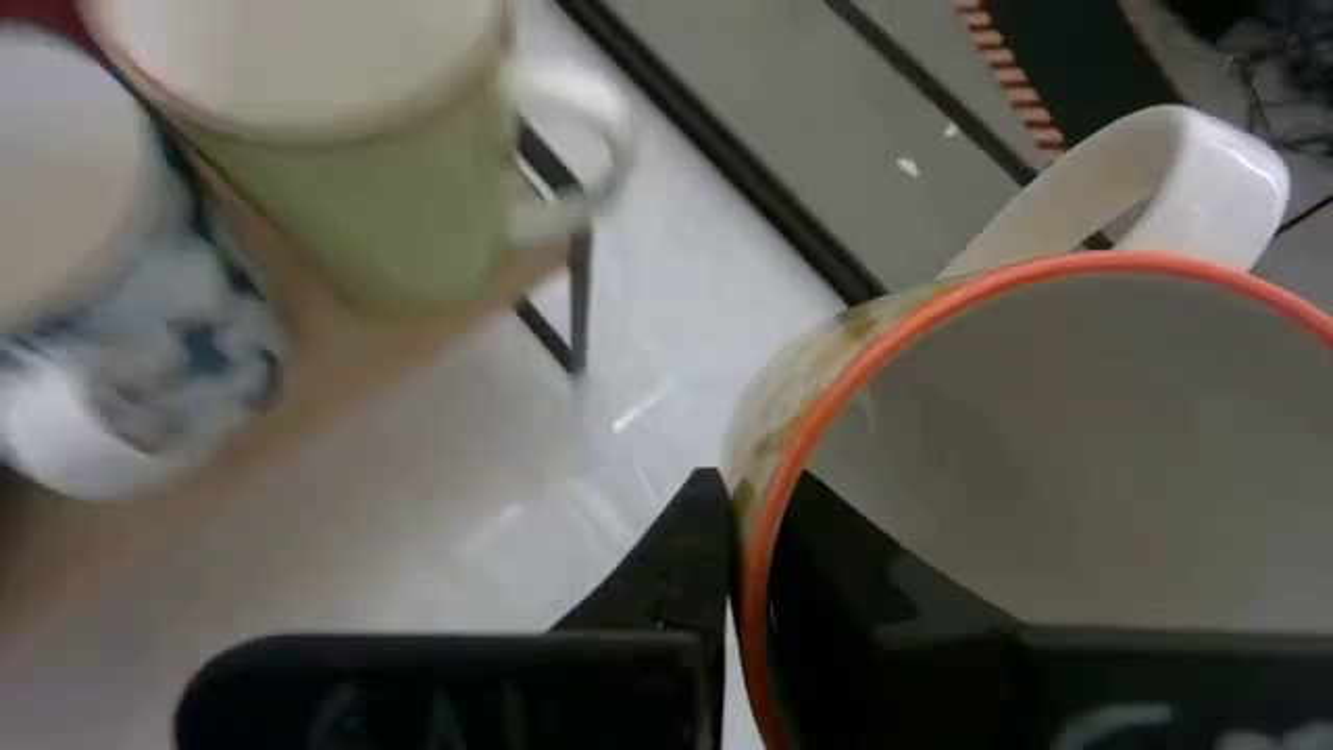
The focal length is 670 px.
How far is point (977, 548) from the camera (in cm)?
13.1
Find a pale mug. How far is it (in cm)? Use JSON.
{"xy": [340, 101], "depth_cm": 14.1}
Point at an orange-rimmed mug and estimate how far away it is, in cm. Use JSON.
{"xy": [1057, 409], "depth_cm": 11.7}
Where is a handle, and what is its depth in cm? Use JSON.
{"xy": [567, 90], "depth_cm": 19.8}
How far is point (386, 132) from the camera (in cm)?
14.8
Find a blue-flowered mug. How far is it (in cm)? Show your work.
Pixel: (140, 336)
Edges: (141, 111), (141, 492)
Span in pixels = 492 - 111 = 381 px
Real span: about 8.8 cm
Depth = focal length * real span / span in pixels = 670 * 8.8 / 381 = 15.5 cm
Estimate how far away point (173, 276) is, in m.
0.157
